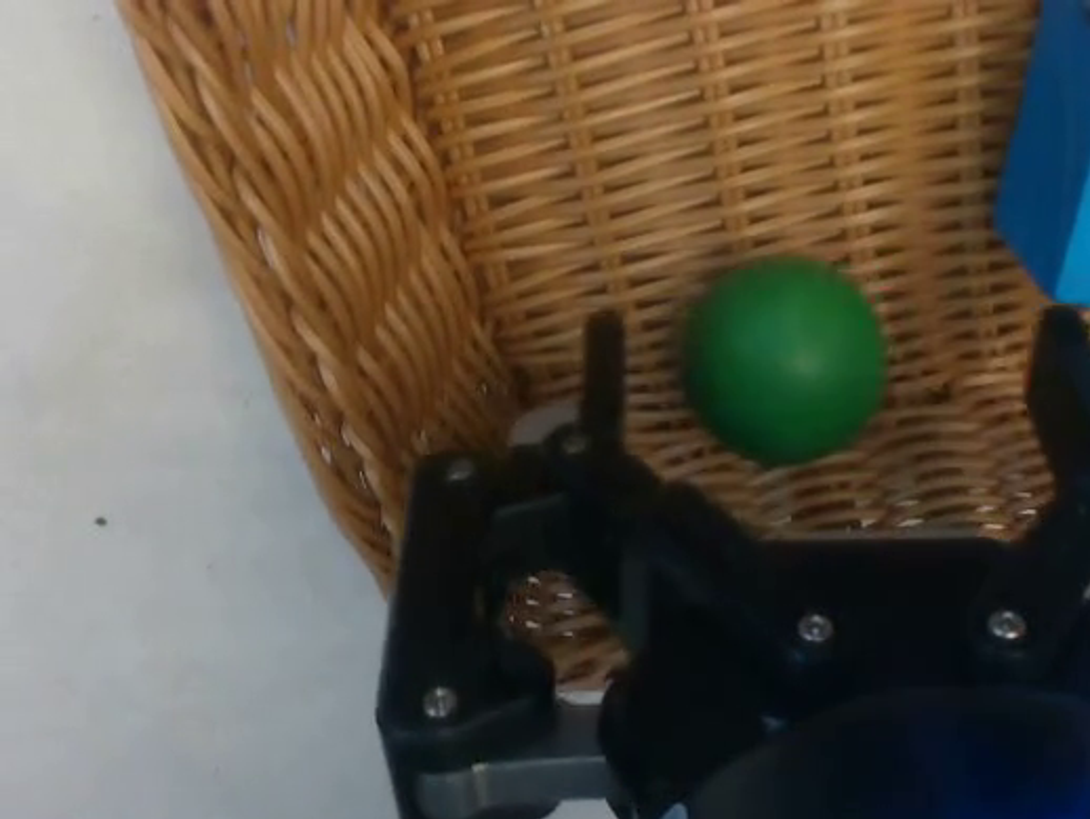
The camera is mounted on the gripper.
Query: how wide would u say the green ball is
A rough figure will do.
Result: 0.04 m
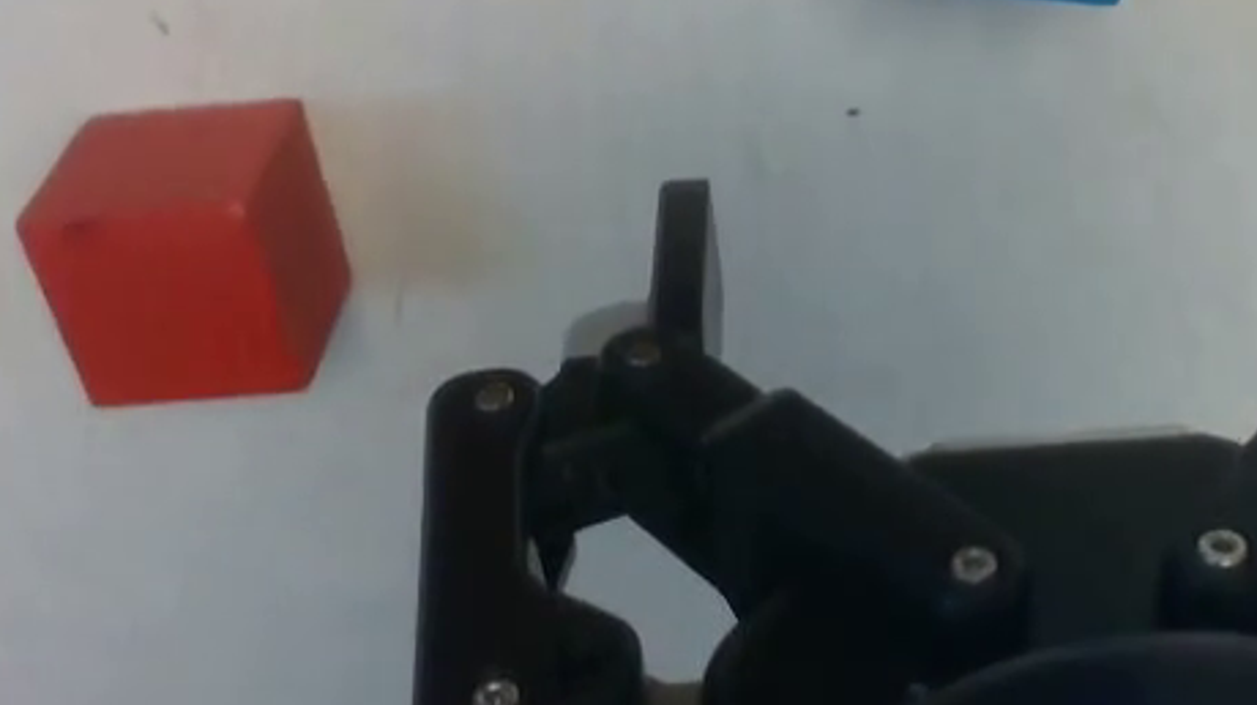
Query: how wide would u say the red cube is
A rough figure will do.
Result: 0.07 m
